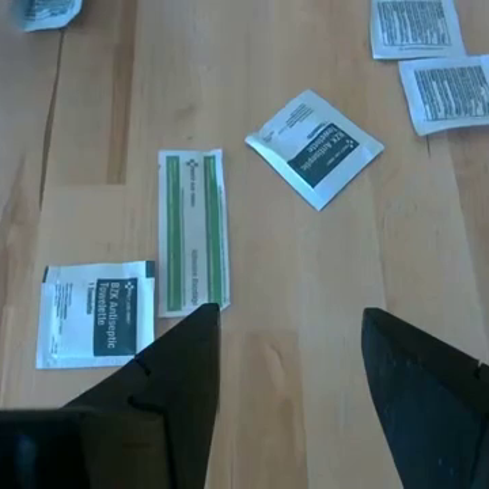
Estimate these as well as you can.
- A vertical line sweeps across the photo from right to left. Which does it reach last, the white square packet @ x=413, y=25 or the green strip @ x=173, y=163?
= the green strip
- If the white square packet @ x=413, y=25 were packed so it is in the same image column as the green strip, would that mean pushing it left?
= yes
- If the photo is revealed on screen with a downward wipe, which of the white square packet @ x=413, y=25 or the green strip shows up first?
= the white square packet
